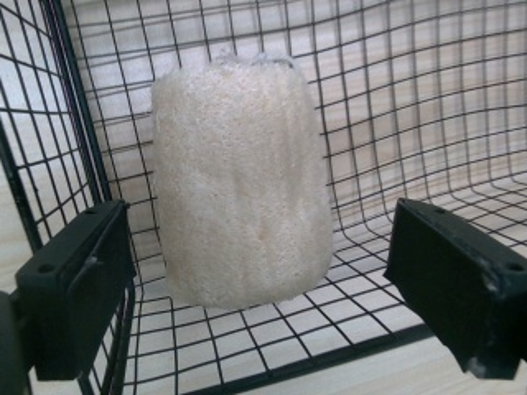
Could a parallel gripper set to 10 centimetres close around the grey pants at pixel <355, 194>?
no grey pants in view
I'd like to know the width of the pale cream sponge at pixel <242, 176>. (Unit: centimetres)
6.0 centimetres
